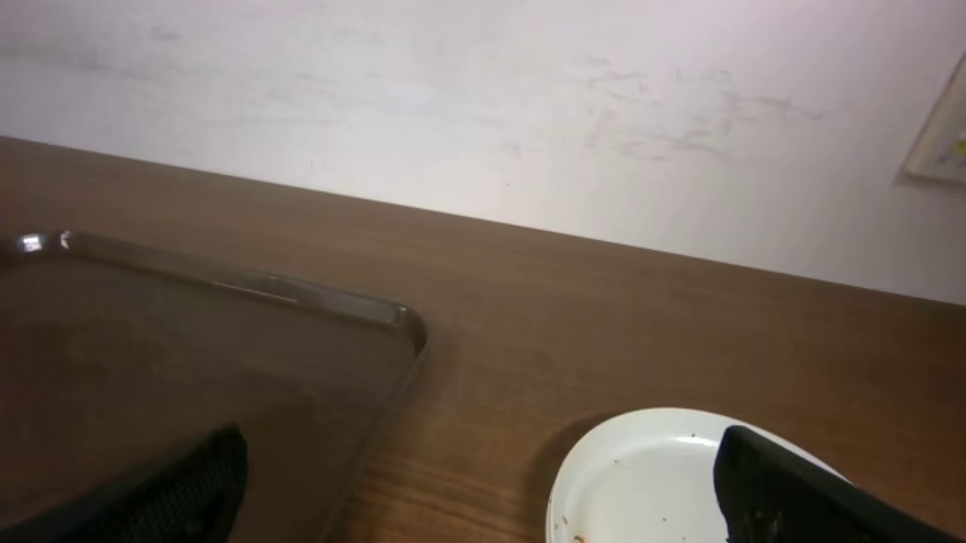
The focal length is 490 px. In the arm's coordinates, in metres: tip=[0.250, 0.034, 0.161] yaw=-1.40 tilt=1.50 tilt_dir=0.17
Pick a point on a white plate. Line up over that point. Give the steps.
White plate: at (631, 495)
Going straight down, the gripper lands: below the image
Offset right in the image: about 0.103 m
Offset up in the image: about 0.118 m
Image right, in the arm's axes = (cos(yaw), sin(yaw)) = (cos(-1.40), sin(-1.40)) = (0.170, -0.985)
Image up, in the arm's axes = (-sin(yaw), cos(yaw)) = (0.985, 0.170)
Move = offset right * image right + offset up * image up = 0.103 * (0.170, -0.985) + 0.118 * (0.985, 0.170) = (0.134, -0.081) m
New position = tip + move = (0.250, 0.034) + (0.134, -0.081) = (0.384, -0.047) m
Distance to move = sqrt(0.134^2 + (-0.081)^2) = 0.157 m
Lined up before the move (within 0.02 m)? 0.157 >= 0.02, so no
